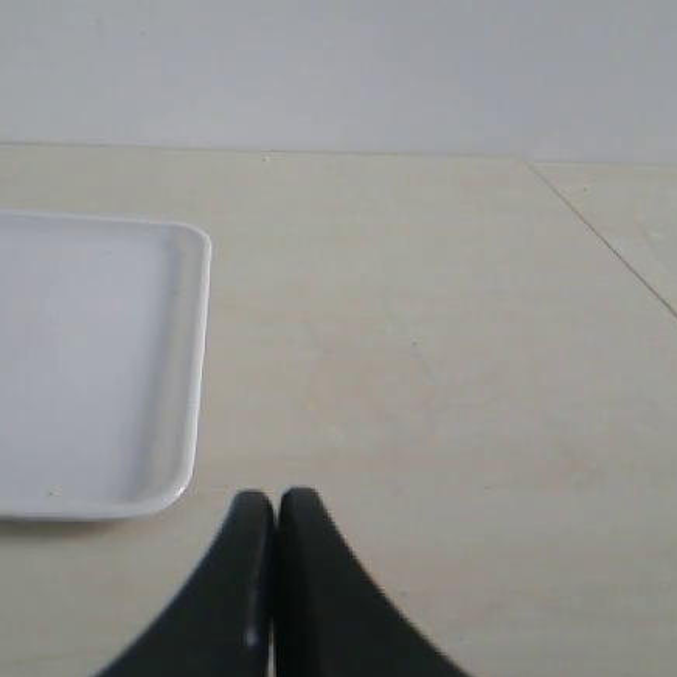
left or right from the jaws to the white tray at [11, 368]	Left
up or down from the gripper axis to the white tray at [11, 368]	Down
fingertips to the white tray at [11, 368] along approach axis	27.9 cm
